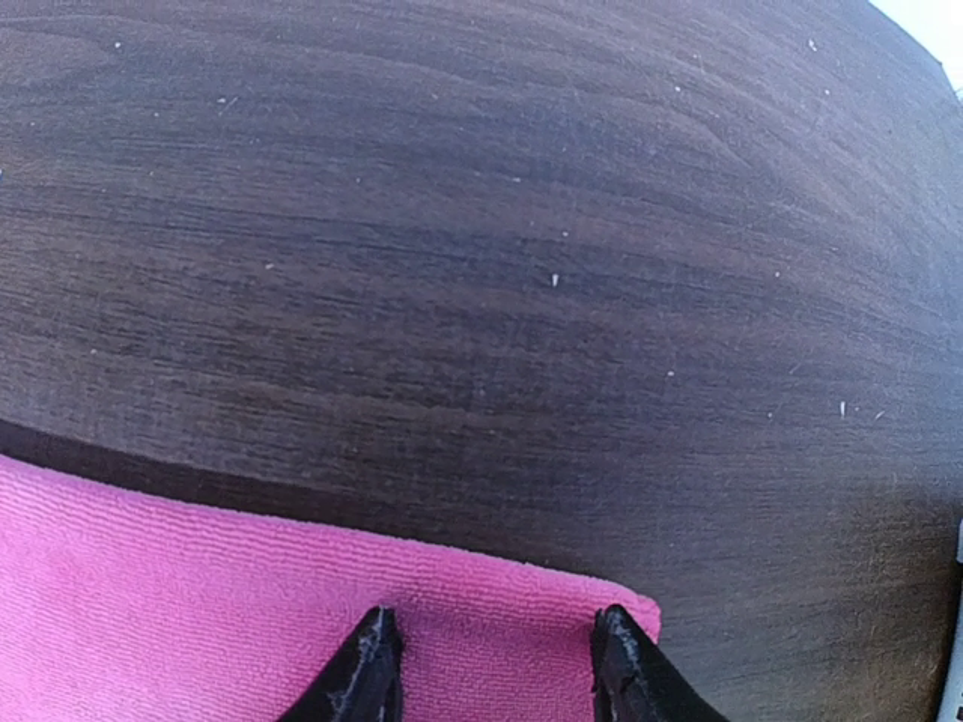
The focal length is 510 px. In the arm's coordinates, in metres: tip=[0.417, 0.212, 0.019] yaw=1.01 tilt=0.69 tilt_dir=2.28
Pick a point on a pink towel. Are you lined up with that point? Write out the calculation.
Pink towel: pixel (148, 608)
Spot straight below the gripper: (493, 626)
Gap right in the picture ≈ -0.073 m
Gap up in the picture ≈ 0.001 m
Picture right, in the arm's axes = (cos(yaw), sin(yaw)) = (cos(1.01), sin(1.01)) = (0.532, 0.847)
Picture up, in the arm's axes = (-sin(yaw), cos(yaw)) = (-0.847, 0.532)
Move = gap right × picture right + gap up × picture up = -0.073 × (0.532, 0.847) + 0.001 × (-0.847, 0.532) = (-0.040, -0.061) m
Goal = tip + move = (0.417, 0.212) + (-0.040, -0.061) = (0.377, 0.151) m
Distance to move = √((-0.040)² + (-0.061)²) = 0.073 m
Lined up (within 0.02 m)? 0.073 ≥ 0.02, so no
